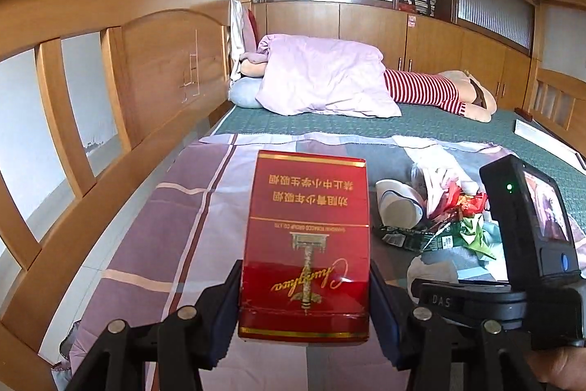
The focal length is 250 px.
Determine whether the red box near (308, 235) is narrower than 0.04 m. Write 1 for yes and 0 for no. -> 0
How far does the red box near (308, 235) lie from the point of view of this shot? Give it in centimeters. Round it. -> Roughly 11 cm from the viewpoint.
